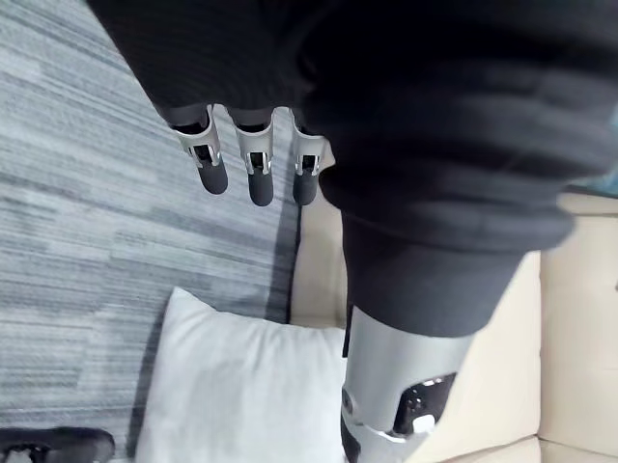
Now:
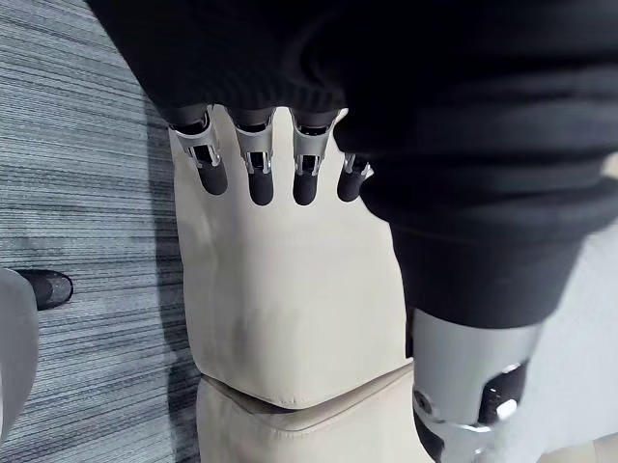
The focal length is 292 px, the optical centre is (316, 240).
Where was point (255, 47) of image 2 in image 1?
on the gripper
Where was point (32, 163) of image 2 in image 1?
[228, 220]
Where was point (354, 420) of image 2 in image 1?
out of view
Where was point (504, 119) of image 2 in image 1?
on the gripper
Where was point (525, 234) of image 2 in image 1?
on the gripper
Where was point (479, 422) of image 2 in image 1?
on the gripper
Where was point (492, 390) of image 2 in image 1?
on the gripper
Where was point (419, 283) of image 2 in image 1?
on the gripper
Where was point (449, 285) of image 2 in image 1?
on the gripper
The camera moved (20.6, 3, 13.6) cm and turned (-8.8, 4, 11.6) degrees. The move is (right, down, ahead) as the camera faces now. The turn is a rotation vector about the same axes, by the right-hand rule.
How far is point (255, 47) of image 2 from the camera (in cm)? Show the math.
Match in image 1: it moves with the camera, so can't triangulate
Depth: about 6.2 cm
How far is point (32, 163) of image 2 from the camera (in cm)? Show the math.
Match in image 1: (228, 220)
Lens distortion: small
Without the rotation = (228, 220) rotated by (8.8, -4, -11.6) degrees = (197, 195)
Shift in x = 197 - 32 = 165 px
Pixels from centre = 197 - 316 = -119 px
Depth = (focal length * move right - pixels from centre * move ahead) / shift = (292 * 20.6 - (-119) * 13.6) / 165 = (6015.2 - (-1618.4)) / 165 = 7633.6 / 165 = 46.3 cm
